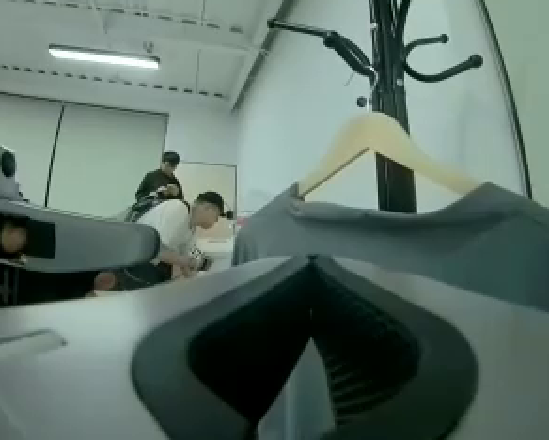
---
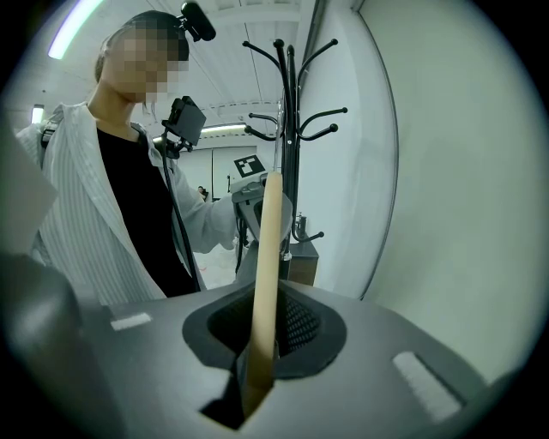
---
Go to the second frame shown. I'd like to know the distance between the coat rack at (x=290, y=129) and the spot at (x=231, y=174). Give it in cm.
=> 21.8 cm
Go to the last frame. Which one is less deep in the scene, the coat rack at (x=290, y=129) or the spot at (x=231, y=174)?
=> the spot at (x=231, y=174)
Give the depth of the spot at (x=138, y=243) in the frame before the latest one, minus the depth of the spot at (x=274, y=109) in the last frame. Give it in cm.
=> -205.7 cm
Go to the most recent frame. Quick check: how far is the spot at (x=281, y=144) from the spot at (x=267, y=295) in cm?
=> 39.0 cm
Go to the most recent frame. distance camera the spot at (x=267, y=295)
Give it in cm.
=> 7.7 cm
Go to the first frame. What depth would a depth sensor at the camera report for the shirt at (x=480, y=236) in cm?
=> 22.4 cm
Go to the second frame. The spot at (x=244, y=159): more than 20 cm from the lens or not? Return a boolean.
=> true
